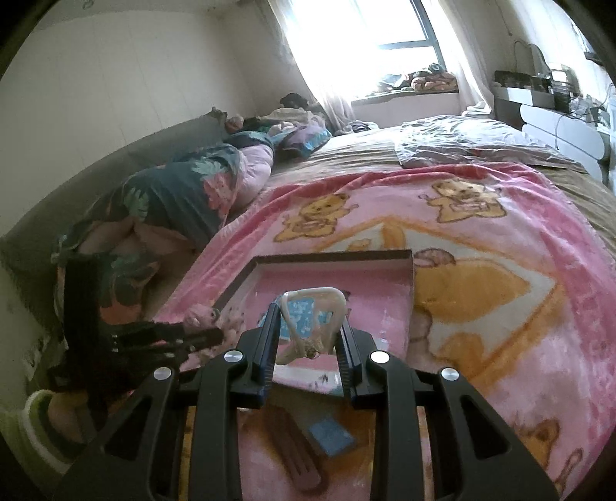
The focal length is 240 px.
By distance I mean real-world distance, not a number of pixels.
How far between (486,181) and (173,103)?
7.548 feet

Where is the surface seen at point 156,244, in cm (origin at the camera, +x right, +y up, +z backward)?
(-45.4, 2.7, -61.6)

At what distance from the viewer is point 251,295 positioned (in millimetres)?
425

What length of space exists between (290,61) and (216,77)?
0.875 metres

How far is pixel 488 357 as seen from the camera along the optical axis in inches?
7.29

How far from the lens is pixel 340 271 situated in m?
0.394

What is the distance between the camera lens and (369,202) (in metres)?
0.573

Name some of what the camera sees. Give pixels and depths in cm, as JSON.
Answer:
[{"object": "small blue box", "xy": [331, 434], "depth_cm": 17.0}, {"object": "bed", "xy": [366, 150], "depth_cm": 100.5}]

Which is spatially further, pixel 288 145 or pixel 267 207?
pixel 288 145

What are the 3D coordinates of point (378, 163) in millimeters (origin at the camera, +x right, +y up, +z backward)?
(276, 343, -825)

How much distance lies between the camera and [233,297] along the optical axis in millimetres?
409

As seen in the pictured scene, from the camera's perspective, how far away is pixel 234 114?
203.6cm

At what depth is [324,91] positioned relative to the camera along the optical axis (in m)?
2.203

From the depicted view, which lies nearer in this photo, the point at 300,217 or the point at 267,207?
the point at 300,217

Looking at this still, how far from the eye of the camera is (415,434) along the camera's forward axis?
4.3 cm

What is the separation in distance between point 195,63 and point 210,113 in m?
0.772

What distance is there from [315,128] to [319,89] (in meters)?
1.231

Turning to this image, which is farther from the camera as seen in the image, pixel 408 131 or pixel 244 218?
pixel 408 131
